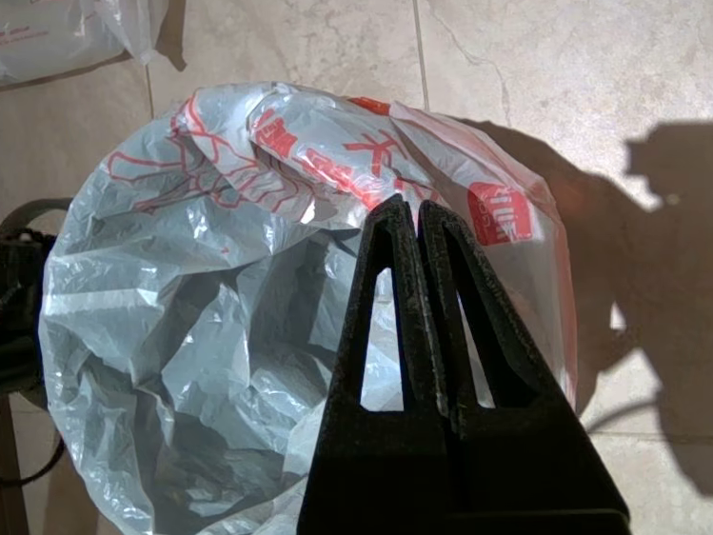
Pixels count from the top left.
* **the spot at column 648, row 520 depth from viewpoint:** 47.0 cm
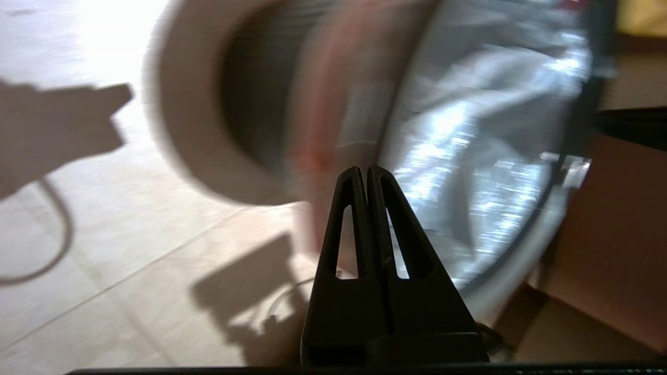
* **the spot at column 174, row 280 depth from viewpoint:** 41.2 cm
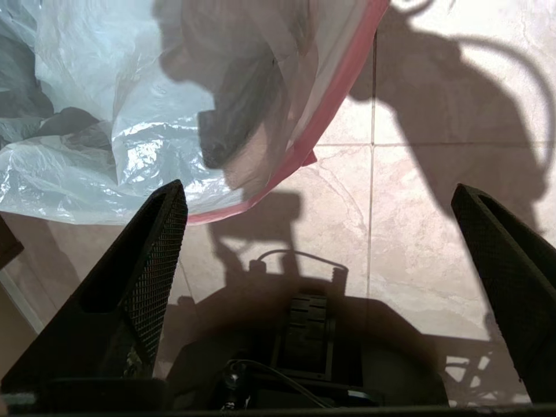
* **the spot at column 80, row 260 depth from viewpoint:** 67.0 cm
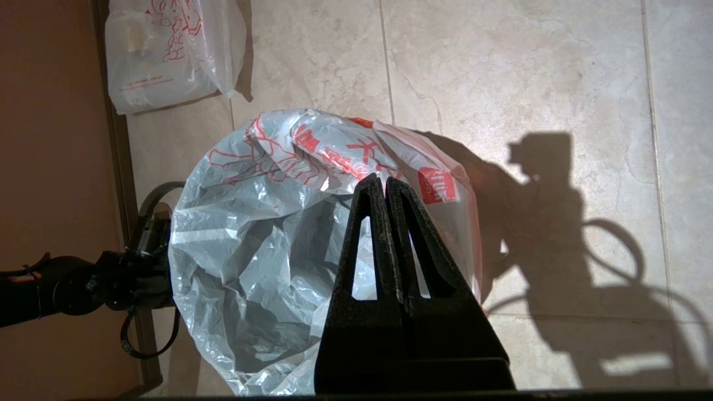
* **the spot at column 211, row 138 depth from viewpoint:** 68.1 cm
